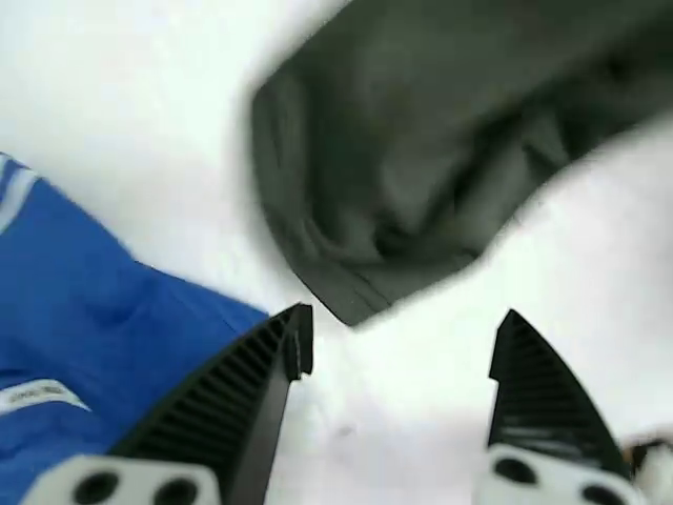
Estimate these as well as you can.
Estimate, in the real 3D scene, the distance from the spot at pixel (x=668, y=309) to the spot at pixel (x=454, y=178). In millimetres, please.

122

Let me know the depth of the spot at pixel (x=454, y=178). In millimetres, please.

205

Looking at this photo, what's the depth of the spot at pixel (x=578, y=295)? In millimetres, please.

223

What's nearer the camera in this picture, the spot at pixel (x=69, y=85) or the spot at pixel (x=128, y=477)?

spot at pixel (x=128, y=477)

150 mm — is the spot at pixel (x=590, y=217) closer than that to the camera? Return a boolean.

False

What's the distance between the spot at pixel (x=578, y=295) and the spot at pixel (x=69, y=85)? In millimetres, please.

245

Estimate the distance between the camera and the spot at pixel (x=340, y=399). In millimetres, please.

250

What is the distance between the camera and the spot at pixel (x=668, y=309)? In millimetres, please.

224

